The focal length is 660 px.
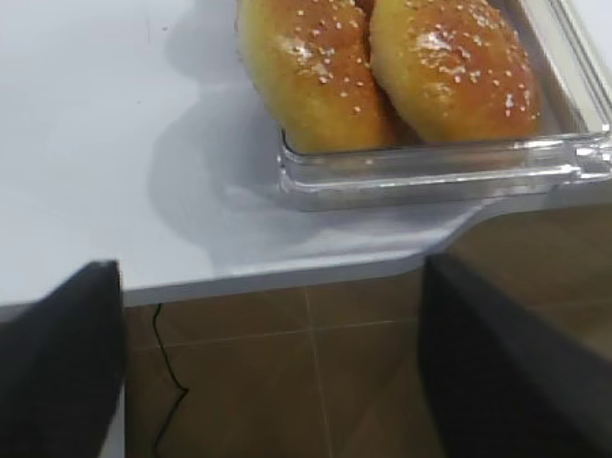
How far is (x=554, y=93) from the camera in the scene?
298 mm

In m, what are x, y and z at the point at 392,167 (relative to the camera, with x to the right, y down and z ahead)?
(0.033, -0.023, 0.256)

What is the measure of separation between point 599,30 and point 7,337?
0.359 meters

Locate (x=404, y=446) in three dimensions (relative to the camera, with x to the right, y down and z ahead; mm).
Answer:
(147, 327, 1055)

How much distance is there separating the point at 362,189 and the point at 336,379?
0.882 metres

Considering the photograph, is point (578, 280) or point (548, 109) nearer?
point (548, 109)

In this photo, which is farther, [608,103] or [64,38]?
[64,38]

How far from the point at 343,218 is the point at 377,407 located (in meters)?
0.838

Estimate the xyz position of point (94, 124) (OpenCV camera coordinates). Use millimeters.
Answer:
(-104, -51, 319)

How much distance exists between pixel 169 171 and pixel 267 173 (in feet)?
0.151

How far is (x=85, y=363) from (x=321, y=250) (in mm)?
195

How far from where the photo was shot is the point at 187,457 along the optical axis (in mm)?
1036

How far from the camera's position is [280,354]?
1.117 m

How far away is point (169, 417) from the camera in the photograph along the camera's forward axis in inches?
41.78

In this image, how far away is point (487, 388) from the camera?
9.4 centimetres

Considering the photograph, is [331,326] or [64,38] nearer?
[64,38]

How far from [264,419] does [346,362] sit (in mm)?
160

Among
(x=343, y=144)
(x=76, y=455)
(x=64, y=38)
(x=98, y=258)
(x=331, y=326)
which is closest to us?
(x=76, y=455)

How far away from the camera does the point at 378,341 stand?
1130 millimetres

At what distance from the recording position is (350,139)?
25.3 cm

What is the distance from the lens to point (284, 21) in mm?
251

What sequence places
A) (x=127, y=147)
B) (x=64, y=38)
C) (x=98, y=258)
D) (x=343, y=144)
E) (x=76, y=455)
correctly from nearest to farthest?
(x=76, y=455), (x=343, y=144), (x=98, y=258), (x=127, y=147), (x=64, y=38)

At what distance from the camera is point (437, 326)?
0.372 ft
